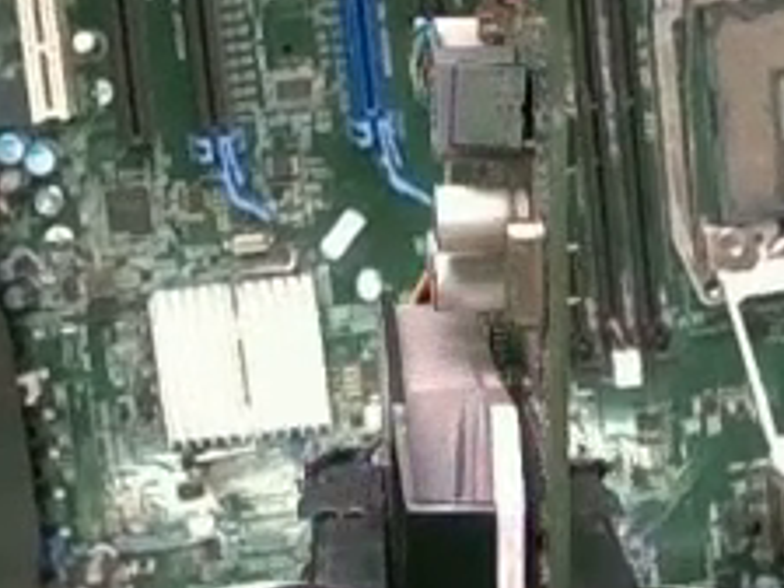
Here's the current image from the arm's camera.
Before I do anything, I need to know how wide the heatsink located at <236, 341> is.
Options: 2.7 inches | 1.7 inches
1.7 inches
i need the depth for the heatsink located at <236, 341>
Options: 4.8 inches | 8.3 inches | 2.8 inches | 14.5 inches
14.5 inches
